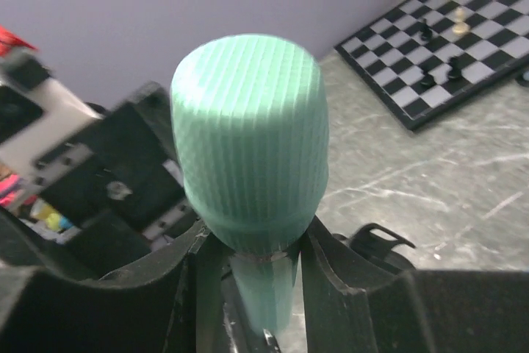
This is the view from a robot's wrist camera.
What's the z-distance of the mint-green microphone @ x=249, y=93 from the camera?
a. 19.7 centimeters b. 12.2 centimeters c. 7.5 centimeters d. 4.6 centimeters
c.
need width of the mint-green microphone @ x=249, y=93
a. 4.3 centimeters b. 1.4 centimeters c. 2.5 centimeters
a.
